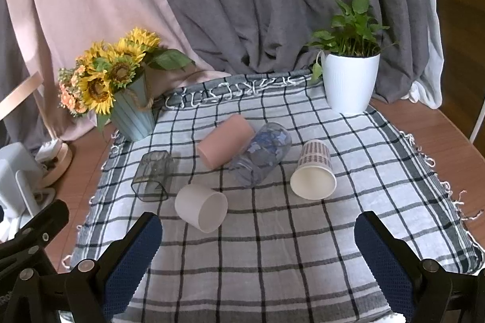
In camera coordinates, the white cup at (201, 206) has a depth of 34 centimetres.
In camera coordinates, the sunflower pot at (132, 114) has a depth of 55 centimetres.
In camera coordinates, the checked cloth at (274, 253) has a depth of 33 centimetres.
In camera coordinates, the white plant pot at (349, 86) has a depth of 51 centimetres.
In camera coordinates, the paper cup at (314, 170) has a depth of 36 centimetres.
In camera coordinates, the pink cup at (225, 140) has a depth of 47 centimetres.
